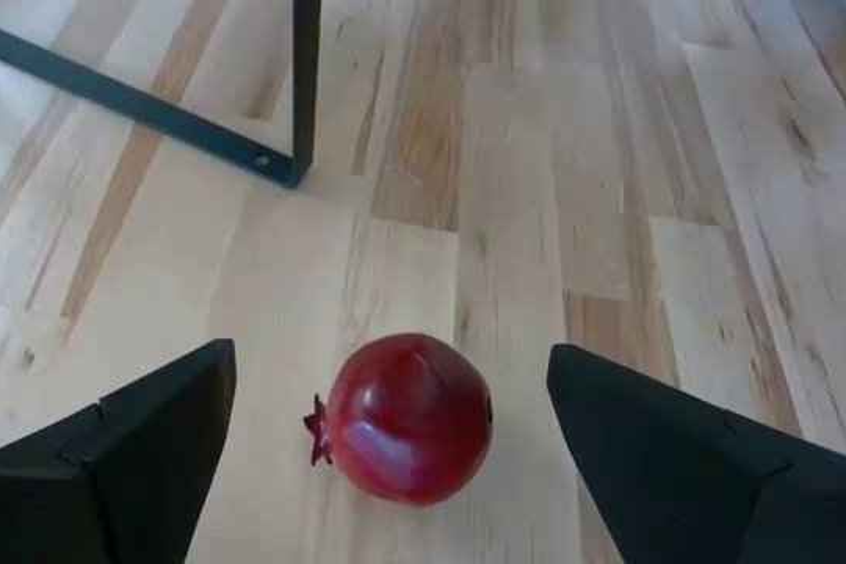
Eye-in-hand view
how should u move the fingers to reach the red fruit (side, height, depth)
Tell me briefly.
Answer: It's 0.3 cm right, 2.3 cm down and 1.5 cm forward.
